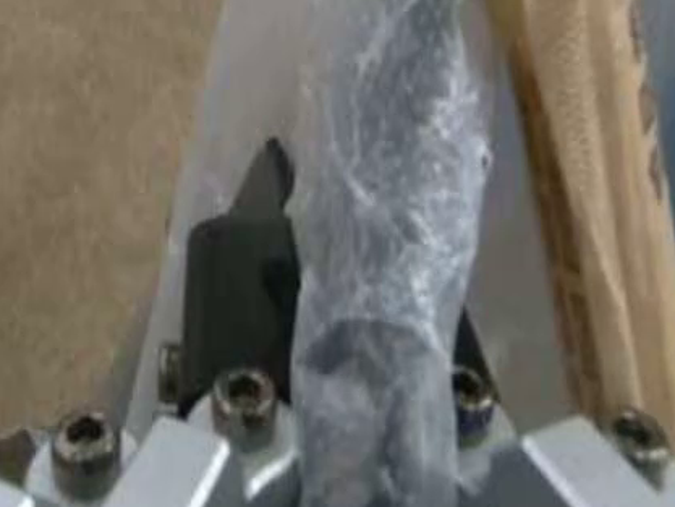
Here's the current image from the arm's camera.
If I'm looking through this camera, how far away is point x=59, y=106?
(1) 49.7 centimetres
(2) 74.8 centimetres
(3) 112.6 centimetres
1
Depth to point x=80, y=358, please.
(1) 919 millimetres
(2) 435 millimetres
2
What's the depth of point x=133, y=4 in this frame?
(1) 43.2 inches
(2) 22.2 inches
2
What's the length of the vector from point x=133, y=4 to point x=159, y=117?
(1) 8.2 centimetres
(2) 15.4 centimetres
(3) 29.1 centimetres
1
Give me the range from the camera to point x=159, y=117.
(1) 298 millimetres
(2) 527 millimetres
2
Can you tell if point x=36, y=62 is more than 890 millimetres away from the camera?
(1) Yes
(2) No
2
